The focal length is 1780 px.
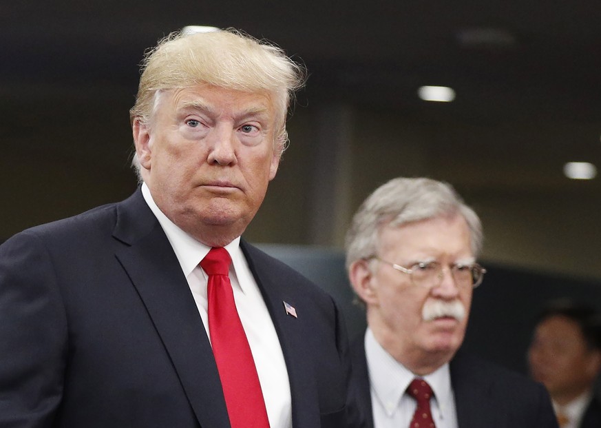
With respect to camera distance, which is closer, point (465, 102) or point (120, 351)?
point (120, 351)

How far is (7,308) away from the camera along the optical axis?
9.81 feet

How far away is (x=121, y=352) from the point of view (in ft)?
10.1

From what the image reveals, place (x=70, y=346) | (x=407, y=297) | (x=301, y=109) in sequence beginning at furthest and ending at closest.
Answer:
(x=301, y=109) > (x=407, y=297) > (x=70, y=346)

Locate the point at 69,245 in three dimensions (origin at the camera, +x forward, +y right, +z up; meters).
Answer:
(3.22, -0.42, -0.06)

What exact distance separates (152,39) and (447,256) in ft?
10.6

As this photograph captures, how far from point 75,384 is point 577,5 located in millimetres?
5132

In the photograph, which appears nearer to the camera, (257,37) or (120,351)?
(120,351)

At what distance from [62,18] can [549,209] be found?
3.83 metres

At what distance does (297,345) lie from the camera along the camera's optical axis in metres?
3.67

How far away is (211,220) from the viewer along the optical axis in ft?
11.2

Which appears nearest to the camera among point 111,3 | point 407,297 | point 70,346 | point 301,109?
point 70,346

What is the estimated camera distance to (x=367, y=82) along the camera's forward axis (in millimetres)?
9617

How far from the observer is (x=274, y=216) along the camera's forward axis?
949 cm

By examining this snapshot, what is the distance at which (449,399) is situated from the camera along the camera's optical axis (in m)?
5.67

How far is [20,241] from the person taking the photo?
313cm

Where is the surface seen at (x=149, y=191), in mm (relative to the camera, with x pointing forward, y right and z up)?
(3562, -304, 46)

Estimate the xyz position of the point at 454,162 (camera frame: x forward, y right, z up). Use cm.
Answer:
(1041, 90, 30)

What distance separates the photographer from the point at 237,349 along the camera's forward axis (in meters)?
3.42

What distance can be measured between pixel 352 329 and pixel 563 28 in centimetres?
194

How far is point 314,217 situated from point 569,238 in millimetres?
1955

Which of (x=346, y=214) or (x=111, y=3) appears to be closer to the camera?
(x=111, y=3)

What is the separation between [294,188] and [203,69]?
20.4 ft
